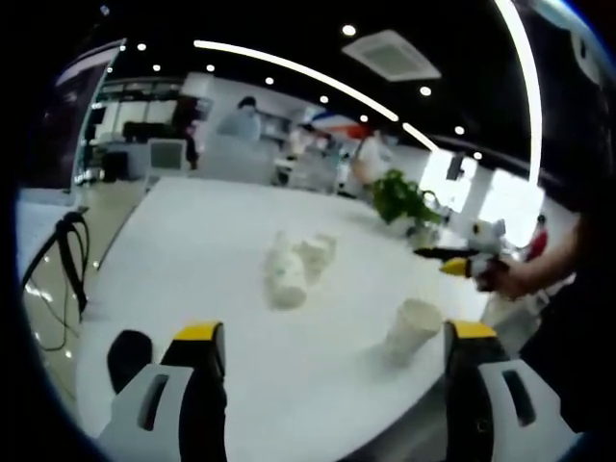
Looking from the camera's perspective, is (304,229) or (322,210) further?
(322,210)

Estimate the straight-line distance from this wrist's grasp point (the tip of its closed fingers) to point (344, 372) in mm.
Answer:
182

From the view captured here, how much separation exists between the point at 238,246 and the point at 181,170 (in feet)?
5.164

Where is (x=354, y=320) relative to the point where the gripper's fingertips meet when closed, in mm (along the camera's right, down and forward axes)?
(50, 104, 226)

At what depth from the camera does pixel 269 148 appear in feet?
3.783

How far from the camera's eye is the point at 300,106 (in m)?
4.671

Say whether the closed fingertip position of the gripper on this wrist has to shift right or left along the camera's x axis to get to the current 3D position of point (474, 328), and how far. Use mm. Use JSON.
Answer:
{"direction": "right", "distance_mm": 78}

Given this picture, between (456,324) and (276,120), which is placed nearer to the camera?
(456,324)

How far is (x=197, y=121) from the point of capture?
2128mm

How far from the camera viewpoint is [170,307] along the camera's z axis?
22.9 centimetres

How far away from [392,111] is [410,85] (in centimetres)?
158.8

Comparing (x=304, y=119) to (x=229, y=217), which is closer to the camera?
(x=229, y=217)

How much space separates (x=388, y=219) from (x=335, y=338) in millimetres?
727

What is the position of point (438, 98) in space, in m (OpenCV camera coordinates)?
(2.101, -2.637, 2.849)

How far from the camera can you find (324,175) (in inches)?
112.56

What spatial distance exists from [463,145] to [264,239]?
560.9cm

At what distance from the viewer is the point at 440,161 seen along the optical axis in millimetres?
5153

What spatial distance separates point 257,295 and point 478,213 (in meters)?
5.874

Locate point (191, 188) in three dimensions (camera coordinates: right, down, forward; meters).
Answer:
(-0.617, -0.216, 0.749)

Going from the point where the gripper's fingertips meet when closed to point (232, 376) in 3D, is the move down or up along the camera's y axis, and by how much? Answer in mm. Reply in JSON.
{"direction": "down", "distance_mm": 117}

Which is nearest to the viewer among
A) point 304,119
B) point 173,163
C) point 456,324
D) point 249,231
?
point 456,324

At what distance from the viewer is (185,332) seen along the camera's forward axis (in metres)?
0.079

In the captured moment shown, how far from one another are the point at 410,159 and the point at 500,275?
21.411 feet

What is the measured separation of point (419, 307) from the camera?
0.282 metres

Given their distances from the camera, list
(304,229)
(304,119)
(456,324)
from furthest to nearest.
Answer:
(304,119) → (304,229) → (456,324)

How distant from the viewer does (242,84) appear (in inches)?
142.89

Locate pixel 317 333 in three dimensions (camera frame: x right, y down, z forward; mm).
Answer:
(-18, 154, 299)
